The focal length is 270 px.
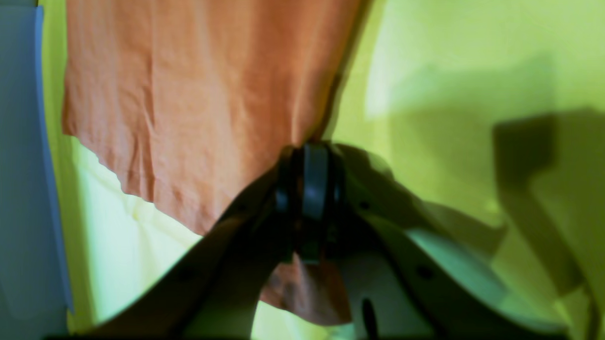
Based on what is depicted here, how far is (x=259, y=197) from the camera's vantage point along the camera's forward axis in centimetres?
8.9

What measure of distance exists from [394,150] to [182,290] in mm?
83

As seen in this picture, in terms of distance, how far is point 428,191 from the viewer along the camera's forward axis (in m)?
0.100

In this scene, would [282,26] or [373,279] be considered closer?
[373,279]

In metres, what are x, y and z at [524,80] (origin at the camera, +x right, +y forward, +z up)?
(0.065, 0.077, 0.026)

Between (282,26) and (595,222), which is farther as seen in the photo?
(282,26)

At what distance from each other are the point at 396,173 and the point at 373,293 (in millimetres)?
47

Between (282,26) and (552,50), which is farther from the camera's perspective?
(282,26)

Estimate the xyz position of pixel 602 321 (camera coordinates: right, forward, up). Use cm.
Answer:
(9.5, 8.1, -4.8)

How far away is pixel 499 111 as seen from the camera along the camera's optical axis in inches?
3.23

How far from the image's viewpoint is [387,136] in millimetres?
103

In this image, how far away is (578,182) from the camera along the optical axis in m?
0.076

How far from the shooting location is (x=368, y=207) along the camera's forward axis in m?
0.085

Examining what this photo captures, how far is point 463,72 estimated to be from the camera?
8.5 centimetres

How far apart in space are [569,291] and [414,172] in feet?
0.201

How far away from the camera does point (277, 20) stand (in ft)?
0.386

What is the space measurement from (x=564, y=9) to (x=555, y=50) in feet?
0.033

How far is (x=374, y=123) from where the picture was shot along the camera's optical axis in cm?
10.4

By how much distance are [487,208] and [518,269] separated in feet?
0.079

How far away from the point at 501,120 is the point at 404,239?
0.050m

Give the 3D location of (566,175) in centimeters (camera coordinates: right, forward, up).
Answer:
(7.8, 7.7, -0.2)
